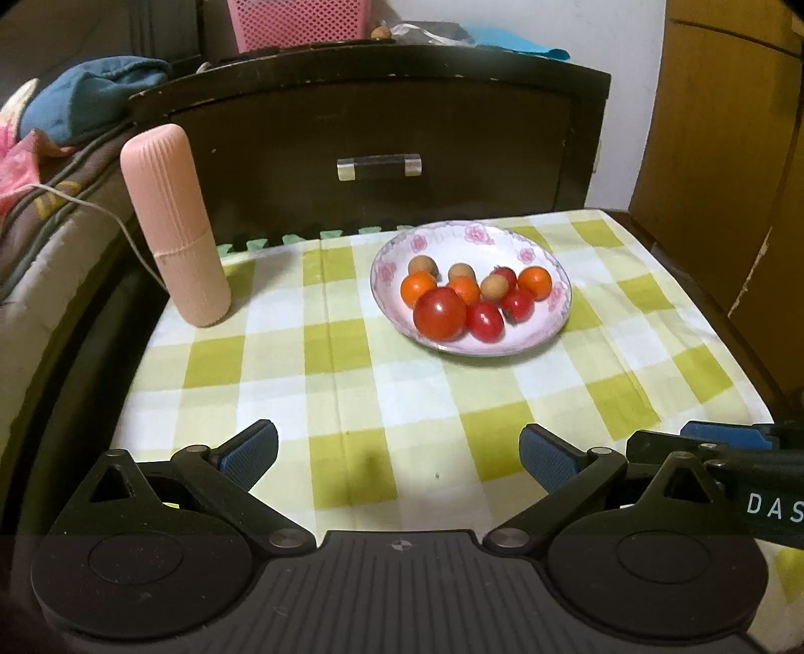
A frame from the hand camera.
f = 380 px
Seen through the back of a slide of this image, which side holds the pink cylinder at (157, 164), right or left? right
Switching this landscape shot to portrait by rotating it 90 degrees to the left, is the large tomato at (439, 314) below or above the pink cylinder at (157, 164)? above
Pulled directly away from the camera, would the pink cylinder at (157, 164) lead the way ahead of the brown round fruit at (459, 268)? no
